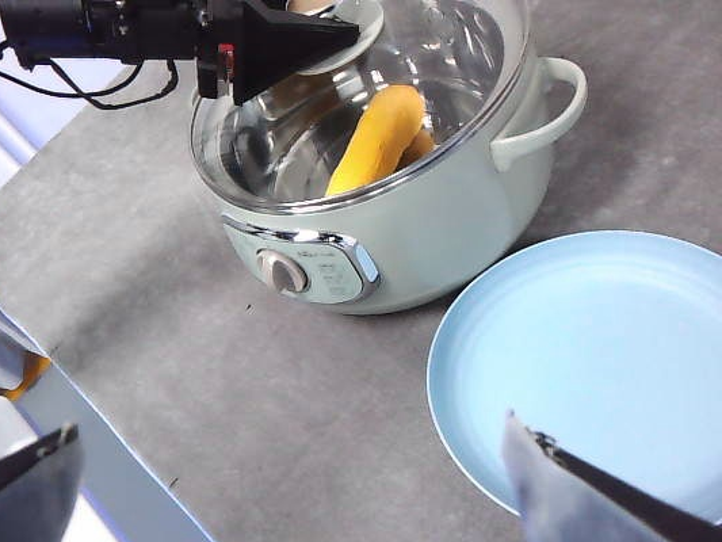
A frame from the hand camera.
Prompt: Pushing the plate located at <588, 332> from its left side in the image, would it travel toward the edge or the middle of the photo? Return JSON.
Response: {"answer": "the edge"}

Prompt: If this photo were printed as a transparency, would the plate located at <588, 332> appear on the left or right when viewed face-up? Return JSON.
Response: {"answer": "right"}

